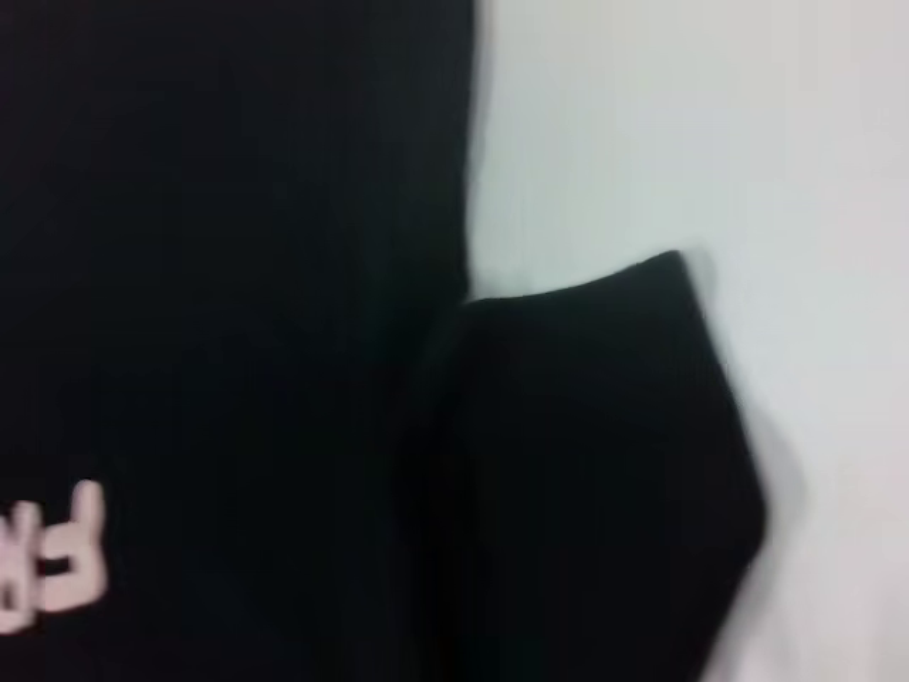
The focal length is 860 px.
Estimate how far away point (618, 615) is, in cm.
22.6
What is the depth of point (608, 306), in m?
0.252
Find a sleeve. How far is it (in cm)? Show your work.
Pixel: (597, 455)
Opposite edges: (426, 467), (759, 467)
Apparent size = 759 - 426 = 333 px
Real size: about 9.8 cm
Distance from the camera = focal length * real size / apparent size = 860 * 9.8 / 333 = 25.3 cm
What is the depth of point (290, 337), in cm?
31.2
